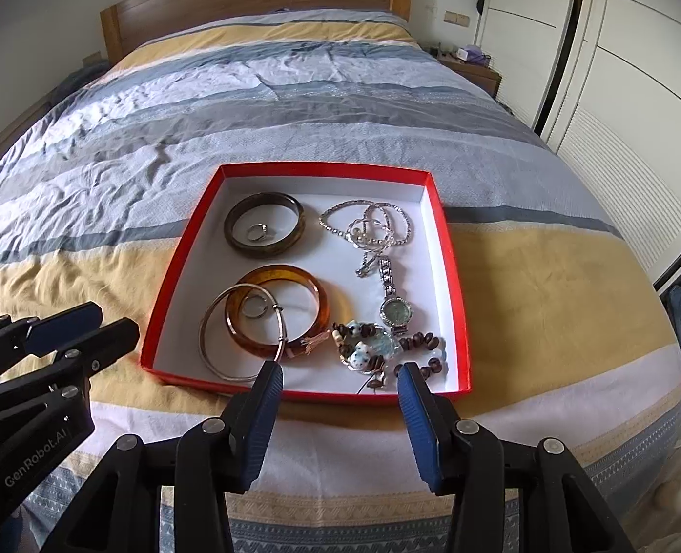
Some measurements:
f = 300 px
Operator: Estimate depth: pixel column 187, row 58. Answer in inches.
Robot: 33.2
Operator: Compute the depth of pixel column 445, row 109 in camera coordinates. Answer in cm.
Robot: 47.2
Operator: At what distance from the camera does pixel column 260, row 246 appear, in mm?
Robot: 242
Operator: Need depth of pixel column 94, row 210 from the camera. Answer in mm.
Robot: 291
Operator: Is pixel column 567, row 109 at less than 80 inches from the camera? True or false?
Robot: True
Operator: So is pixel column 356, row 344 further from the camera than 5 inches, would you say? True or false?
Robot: True
